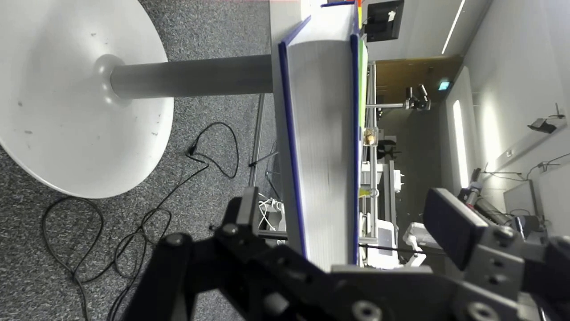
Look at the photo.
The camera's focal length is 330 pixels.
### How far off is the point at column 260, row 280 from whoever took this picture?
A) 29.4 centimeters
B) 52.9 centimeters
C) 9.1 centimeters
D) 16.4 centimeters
C

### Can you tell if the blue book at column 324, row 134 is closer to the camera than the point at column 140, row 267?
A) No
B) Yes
B

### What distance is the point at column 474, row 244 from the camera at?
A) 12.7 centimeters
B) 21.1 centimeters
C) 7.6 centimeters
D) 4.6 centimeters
A

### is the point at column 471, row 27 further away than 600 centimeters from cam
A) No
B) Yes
A

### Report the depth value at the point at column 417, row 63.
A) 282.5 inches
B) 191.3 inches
B

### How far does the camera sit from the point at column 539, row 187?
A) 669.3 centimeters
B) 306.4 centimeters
B

